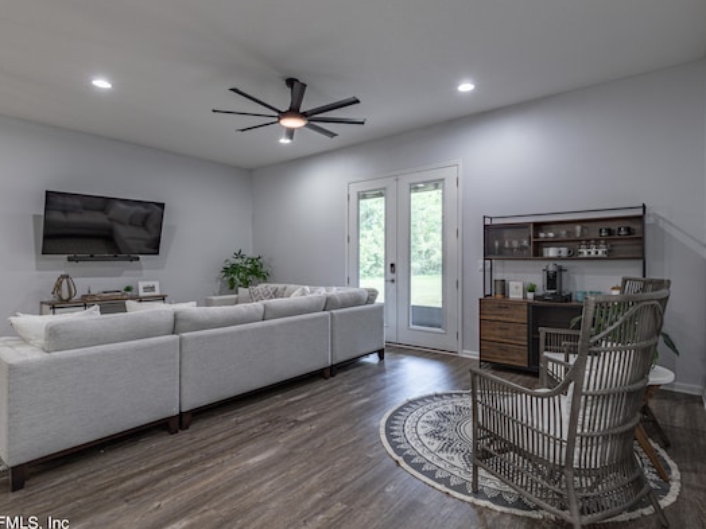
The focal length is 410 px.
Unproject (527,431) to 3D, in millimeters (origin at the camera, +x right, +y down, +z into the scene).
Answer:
(776, 742, 1831)

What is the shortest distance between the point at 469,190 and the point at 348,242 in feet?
6.73

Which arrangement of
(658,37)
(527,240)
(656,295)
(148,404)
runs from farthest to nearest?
1. (527,240)
2. (658,37)
3. (148,404)
4. (656,295)

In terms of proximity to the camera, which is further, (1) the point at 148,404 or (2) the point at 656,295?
(1) the point at 148,404

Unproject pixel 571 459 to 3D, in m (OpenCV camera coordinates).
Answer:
(0.89, 0.79, 1.67)

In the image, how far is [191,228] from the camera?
6.87 metres

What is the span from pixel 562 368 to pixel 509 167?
113 inches

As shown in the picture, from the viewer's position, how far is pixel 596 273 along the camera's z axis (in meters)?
4.16

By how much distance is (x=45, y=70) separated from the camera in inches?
148

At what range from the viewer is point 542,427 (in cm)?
179

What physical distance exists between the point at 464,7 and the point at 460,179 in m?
2.40

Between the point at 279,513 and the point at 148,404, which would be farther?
the point at 148,404

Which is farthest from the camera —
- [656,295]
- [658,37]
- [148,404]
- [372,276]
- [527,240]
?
[372,276]

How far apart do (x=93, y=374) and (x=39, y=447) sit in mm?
436

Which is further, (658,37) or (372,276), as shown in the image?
(372,276)

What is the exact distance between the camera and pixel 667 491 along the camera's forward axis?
2.15 m

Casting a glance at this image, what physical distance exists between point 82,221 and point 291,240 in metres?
3.04

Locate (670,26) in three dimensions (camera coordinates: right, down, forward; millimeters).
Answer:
(2412, -1813, 3113)

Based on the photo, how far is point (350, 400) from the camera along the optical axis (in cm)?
355

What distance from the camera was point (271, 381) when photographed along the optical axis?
3.58m

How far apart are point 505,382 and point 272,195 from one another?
6199 millimetres

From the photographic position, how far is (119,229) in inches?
229

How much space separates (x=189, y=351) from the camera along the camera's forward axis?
9.74 ft
